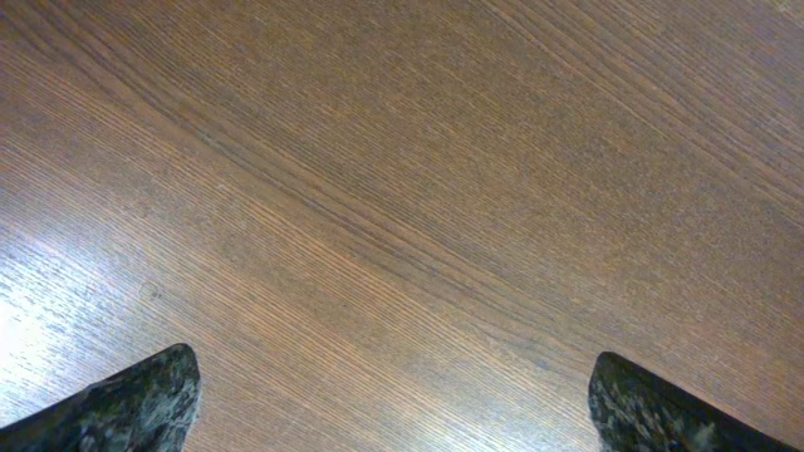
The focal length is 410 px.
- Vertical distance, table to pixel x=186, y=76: 0.0 centimetres
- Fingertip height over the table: 16.4 centimetres
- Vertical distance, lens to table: 25.8 centimetres
